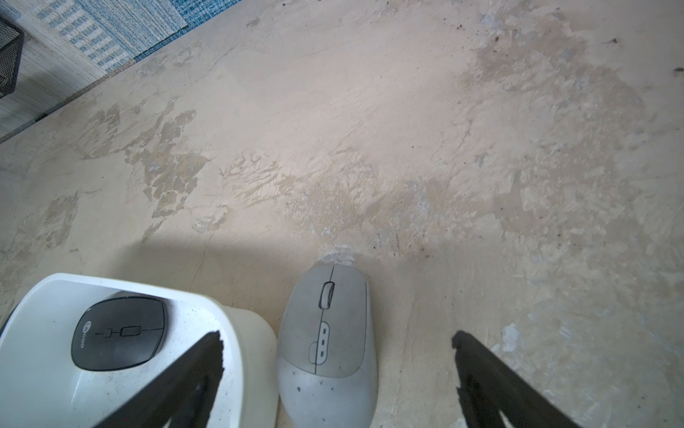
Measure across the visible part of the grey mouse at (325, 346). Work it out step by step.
Actual span ≈ 6.3 cm
Edges: (277, 346), (374, 346)
Span in pixels = 374 − 277 = 97 px
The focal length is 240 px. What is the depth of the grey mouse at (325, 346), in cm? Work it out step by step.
Depth = focal length × actual span ÷ span in pixels = 240 × 6.3 ÷ 97 = 15.6 cm
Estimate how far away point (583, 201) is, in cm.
16.4
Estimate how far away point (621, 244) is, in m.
0.151
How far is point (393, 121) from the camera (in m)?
0.231
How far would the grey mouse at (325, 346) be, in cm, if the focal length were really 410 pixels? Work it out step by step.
Depth = focal length × actual span ÷ span in pixels = 410 × 6.3 ÷ 97 = 26.6 cm
